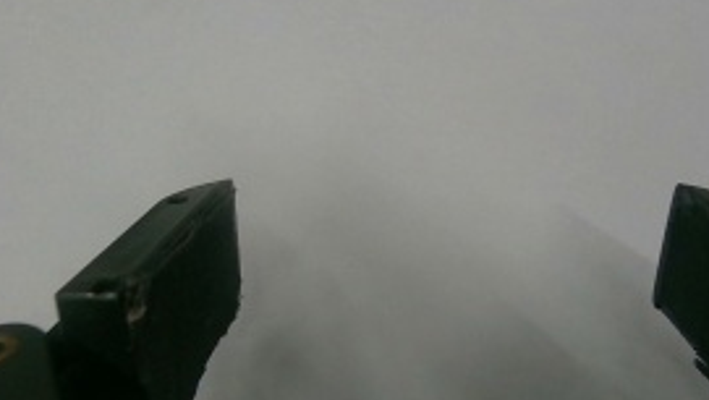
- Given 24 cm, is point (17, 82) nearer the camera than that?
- yes
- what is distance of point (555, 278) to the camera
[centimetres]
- roughly 14.7 cm
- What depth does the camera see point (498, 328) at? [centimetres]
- roughly 13.9 cm
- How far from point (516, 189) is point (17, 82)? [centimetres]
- roughly 14.2 cm
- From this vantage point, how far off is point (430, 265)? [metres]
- roughly 0.147 m
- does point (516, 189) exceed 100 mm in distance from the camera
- yes
